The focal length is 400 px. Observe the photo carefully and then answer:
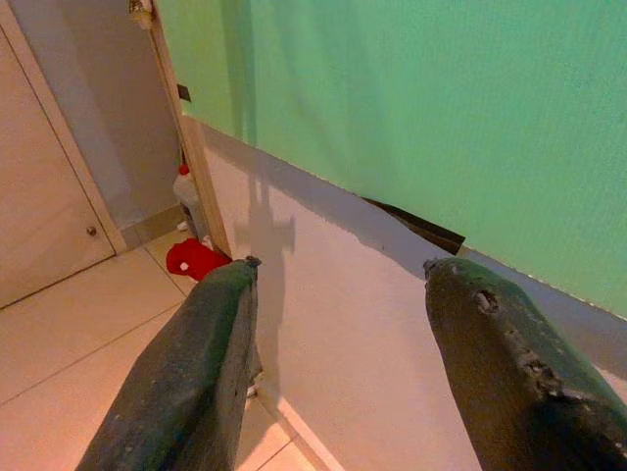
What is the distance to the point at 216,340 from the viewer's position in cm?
6.7

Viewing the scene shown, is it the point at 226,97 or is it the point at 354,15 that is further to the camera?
the point at 226,97

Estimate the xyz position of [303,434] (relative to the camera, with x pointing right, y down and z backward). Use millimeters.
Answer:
(-17, 406, -800)

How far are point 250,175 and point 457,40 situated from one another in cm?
32.6

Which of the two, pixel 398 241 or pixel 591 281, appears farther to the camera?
pixel 398 241

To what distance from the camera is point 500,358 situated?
0.216 feet

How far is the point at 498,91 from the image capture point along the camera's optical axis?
0.644 ft

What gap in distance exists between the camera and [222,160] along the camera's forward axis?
0.536 m

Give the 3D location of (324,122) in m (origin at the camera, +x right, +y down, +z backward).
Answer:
(0.010, -0.085, -0.304)

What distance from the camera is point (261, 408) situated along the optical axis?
0.905 m

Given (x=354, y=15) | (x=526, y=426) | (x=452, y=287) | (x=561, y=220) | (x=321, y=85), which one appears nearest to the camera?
(x=526, y=426)

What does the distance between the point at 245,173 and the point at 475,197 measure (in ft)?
1.076

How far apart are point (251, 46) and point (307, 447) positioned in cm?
75.9

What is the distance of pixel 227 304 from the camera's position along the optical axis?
7.6 centimetres

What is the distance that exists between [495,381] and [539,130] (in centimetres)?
16.2

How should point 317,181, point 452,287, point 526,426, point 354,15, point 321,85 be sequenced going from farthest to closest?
point 317,181
point 321,85
point 354,15
point 452,287
point 526,426

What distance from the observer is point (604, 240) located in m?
0.187

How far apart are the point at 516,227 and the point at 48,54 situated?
4.033 ft

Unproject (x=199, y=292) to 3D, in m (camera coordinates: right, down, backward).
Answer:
(-0.022, 0.012, -0.079)

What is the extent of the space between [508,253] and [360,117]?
0.130 m

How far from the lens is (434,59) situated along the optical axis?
0.214 metres

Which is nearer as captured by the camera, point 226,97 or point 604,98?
point 604,98

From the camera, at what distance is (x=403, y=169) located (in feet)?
0.861
